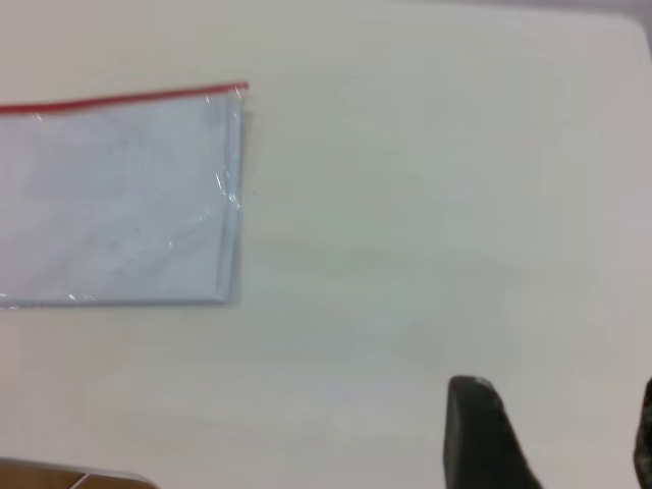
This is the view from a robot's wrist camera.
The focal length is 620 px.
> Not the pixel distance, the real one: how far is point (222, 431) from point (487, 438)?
roughly 366 millimeters
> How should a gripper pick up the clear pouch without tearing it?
Pinch an edge gently and lift slowly.
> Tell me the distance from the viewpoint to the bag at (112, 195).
Its depth is about 546 millimeters.
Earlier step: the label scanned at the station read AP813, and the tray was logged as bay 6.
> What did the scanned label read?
AP813
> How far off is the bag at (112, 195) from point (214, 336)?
Looks like 168 millimeters.
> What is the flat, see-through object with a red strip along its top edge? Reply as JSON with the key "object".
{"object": "clear plastic bag"}
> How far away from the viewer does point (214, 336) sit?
Maybe 475 millimeters.
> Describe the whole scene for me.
A pale, mostly bare surface is seen from above, with a clear plastic bag with a red top edge lying at the left. Dark gripper fingers poke in at the lower right, and a bit of something brown shows in the bottom left corner.
